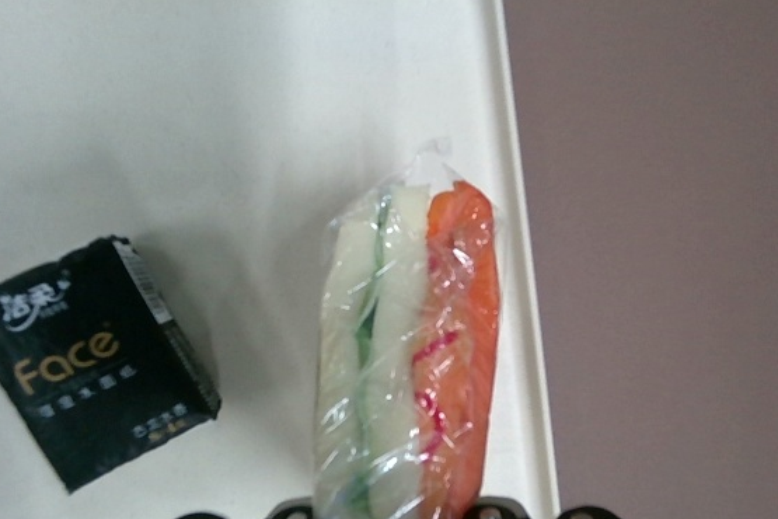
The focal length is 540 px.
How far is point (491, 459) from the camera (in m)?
0.247
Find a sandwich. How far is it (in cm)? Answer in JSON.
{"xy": [401, 396], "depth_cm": 11.0}
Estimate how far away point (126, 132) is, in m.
0.202
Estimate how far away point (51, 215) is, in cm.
19.7
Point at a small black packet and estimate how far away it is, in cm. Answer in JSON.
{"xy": [101, 359], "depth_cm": 17.7}
